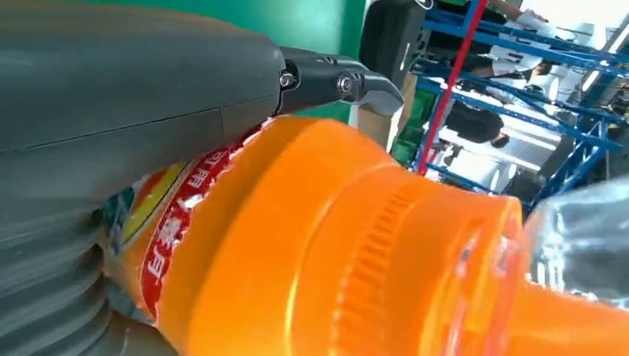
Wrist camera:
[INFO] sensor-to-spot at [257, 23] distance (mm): 460
